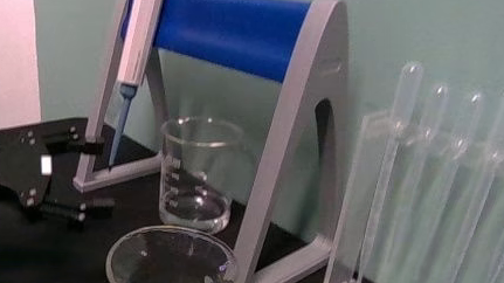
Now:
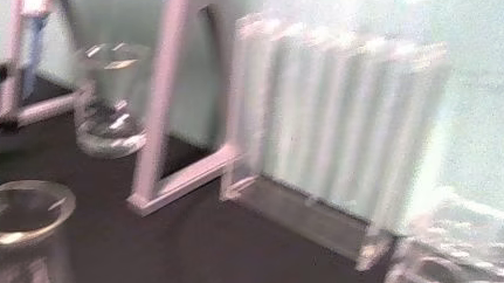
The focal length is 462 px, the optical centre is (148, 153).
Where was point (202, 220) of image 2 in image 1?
out of view
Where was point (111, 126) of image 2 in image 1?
[196, 206]
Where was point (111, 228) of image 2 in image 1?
out of view
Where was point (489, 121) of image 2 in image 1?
out of view
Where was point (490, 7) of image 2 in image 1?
out of view
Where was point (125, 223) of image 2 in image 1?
out of view
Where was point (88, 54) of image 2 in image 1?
[175, 127]
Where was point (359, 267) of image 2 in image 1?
out of view
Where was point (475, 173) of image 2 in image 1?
out of view
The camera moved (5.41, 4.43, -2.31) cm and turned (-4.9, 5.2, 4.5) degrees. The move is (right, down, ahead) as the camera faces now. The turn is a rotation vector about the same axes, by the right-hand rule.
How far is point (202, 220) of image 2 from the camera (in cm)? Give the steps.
In image 1: out of view, so can't triangulate
Estimated depth ~ 44.8 cm
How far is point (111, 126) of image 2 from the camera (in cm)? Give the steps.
In image 1: (196, 206)
Lens distortion: small
With the camera's turn undone = (196, 206) rotated by (4.9, -5.2, -4.5) degrees = (156, 164)
Shift in x = 156 - 111 = 45 px
Pixels from centre = 156 - 148 = 8 px
Depth = (focal length * move right - pixels from centre * move ahead) / shift = (462 * 5.41 - 8 * (-2.31)) / 45 = (2499.42 - (-18.48)) / 45 = 2517.9 / 45 = 56.0 cm
